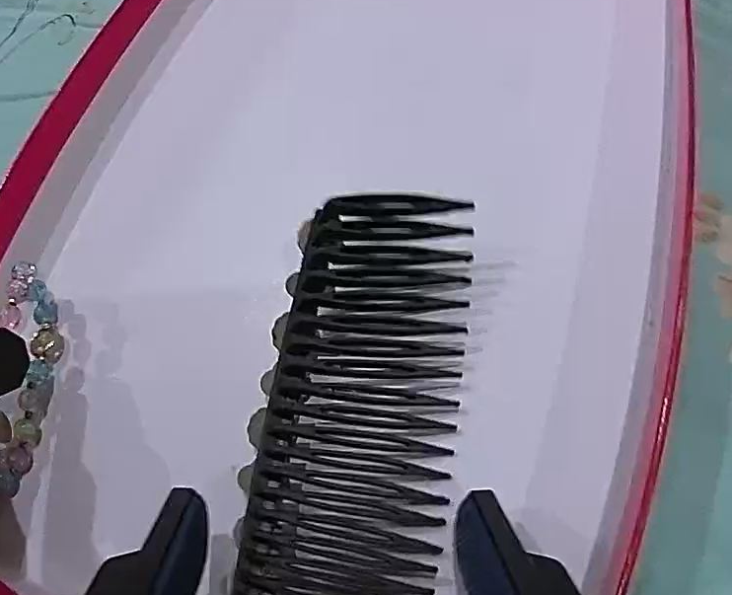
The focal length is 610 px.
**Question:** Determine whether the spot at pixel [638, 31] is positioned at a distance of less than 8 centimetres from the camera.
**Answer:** no

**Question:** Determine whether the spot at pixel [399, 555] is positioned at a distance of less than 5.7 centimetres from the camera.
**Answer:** no

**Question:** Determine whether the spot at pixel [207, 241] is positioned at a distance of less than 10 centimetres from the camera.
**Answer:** no

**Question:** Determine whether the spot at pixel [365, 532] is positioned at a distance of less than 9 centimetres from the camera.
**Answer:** no

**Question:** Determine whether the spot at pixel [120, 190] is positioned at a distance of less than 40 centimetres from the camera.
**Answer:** yes

